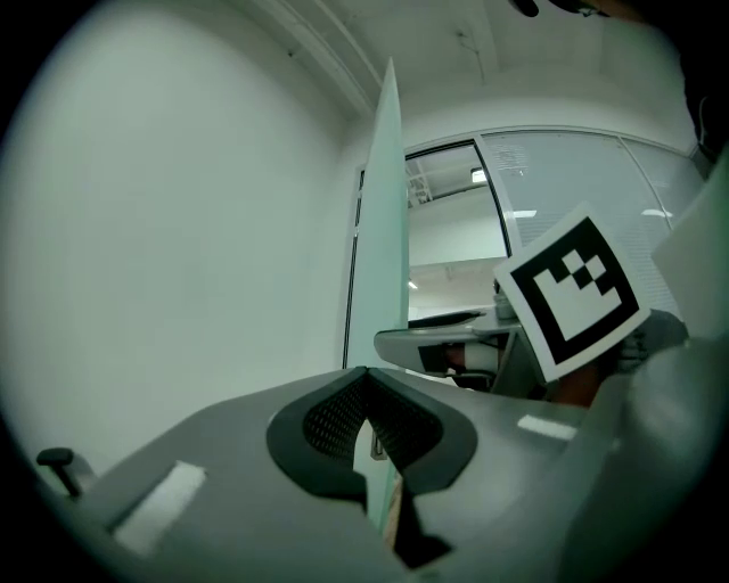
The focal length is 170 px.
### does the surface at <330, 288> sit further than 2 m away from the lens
no

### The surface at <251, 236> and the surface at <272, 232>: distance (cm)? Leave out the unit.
12.5

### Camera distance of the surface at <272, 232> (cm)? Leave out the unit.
80.2

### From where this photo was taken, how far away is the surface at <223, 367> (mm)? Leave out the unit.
561

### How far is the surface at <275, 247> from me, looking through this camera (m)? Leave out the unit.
0.812

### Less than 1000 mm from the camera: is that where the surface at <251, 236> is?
yes

